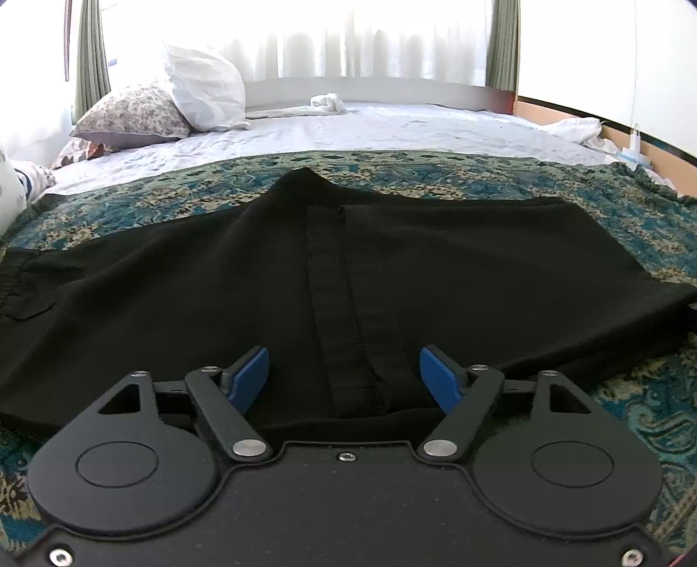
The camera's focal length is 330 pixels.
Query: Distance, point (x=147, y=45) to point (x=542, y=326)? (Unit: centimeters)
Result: 183.1 cm
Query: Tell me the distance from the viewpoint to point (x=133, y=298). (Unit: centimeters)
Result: 18.3 cm
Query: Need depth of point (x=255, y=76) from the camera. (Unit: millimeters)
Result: 1315 mm
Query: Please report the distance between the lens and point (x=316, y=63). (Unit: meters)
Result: 1.343 m
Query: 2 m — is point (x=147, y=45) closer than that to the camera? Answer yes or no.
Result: yes
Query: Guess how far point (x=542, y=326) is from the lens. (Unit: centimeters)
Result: 16.8 cm
